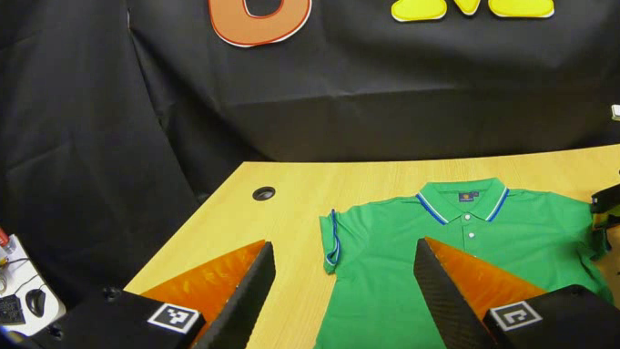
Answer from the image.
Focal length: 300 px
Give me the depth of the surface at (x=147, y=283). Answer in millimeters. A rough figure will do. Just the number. 412
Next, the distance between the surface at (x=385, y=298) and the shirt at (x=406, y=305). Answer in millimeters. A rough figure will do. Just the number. 29
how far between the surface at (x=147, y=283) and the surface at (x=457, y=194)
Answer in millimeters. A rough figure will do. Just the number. 584
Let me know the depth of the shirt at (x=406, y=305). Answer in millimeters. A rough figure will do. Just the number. 315
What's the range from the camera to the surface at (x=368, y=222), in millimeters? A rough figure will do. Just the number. 495
